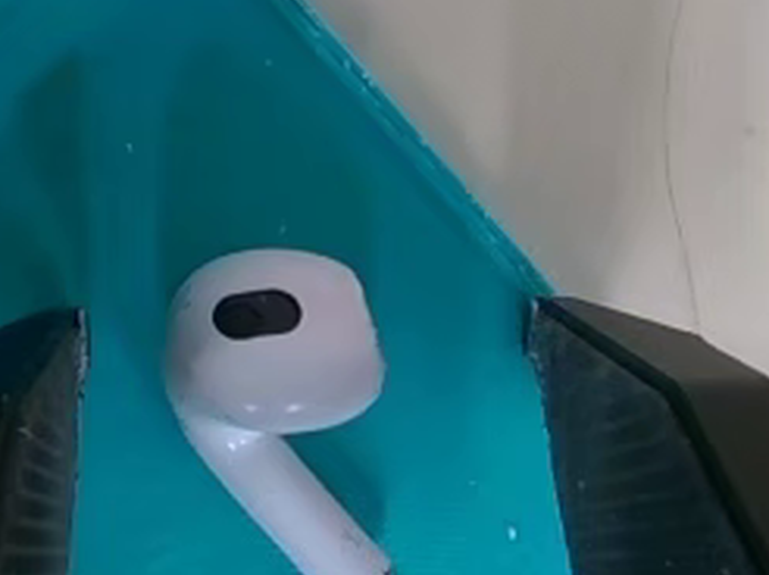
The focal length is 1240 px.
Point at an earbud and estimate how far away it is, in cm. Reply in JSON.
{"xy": [276, 354], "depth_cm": 9.1}
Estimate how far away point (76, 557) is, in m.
0.106
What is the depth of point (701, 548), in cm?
7.0
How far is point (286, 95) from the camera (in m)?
0.105
